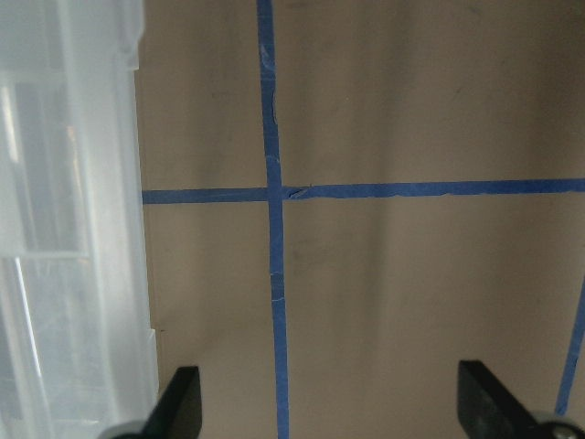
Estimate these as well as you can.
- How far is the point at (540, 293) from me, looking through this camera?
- 12.9in
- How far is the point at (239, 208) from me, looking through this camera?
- 12.0in
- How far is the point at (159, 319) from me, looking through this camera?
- 13.1in
